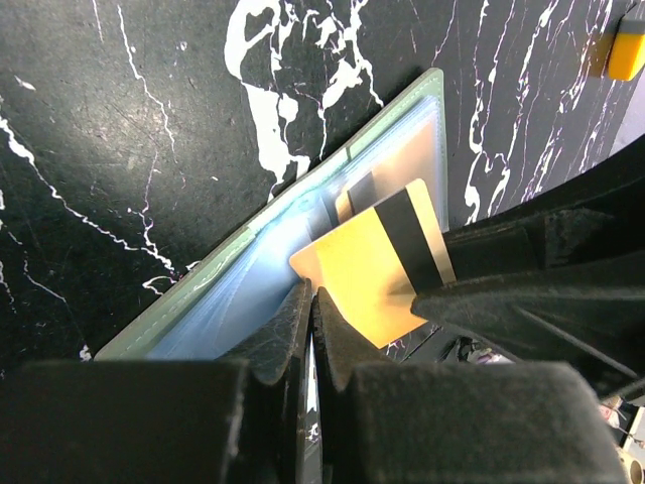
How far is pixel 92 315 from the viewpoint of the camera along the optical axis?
3.95 inches

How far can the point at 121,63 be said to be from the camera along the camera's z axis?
0.271 ft

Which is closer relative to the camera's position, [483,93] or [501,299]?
[501,299]

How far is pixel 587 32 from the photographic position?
0.270m

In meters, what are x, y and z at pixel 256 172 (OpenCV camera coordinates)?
(-0.018, -0.022, 0.119)

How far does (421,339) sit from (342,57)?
0.210m

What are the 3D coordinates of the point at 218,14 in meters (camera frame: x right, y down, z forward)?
(-0.023, -0.055, 0.093)

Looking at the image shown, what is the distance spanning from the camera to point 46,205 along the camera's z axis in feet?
0.274

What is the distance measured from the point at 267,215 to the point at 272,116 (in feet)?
0.101

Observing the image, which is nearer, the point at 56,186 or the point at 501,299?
the point at 56,186

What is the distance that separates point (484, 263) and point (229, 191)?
0.377 feet

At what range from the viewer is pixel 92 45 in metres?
0.078

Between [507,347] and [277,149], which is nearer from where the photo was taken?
[277,149]

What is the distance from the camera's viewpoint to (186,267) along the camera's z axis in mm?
115

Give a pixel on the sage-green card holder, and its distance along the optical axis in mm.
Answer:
[405,110], 153 mm

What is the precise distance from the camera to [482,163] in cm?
23.3

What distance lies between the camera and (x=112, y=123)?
0.283 ft

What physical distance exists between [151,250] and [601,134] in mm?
492
